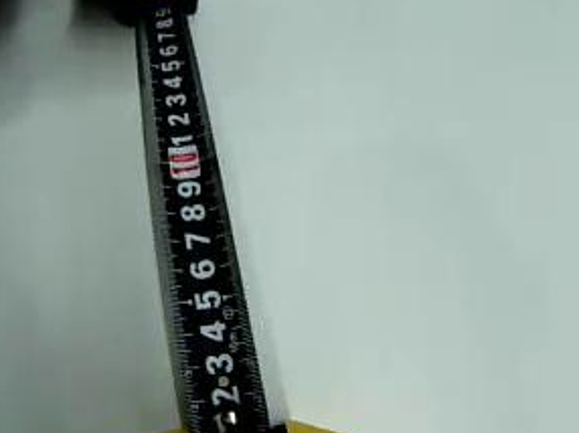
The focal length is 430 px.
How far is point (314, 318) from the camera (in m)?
0.14
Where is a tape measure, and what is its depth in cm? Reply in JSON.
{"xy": [217, 367], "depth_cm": 11.2}
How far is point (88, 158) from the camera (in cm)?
16.4
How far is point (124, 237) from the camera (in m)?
0.15
